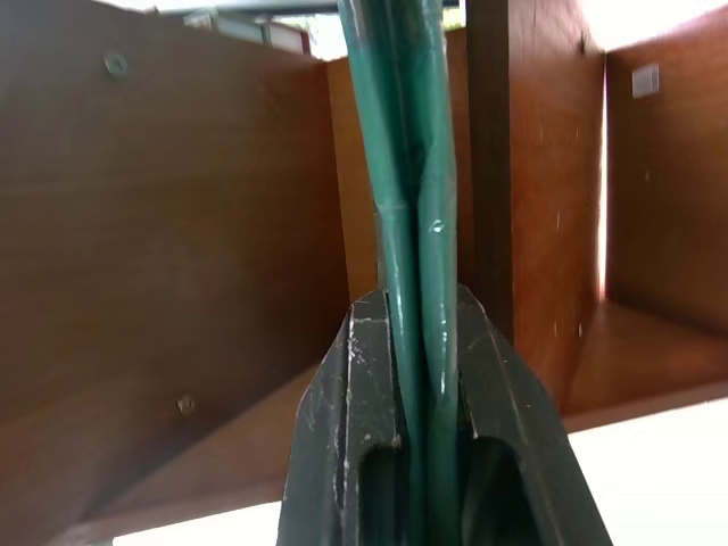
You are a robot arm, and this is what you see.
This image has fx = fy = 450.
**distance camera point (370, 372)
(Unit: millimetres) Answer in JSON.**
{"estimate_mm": 66}

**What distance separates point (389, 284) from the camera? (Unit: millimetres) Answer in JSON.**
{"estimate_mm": 67}

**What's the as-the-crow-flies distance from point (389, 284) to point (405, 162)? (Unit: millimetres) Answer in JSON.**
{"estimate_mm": 18}

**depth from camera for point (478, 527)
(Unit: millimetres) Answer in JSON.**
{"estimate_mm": 63}

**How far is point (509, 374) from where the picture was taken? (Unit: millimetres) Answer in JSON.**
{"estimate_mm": 67}

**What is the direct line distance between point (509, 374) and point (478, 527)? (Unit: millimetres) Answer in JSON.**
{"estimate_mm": 22}

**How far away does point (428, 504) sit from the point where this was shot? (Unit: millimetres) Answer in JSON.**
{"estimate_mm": 66}

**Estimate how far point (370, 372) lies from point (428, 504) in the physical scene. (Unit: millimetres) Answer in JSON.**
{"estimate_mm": 21}

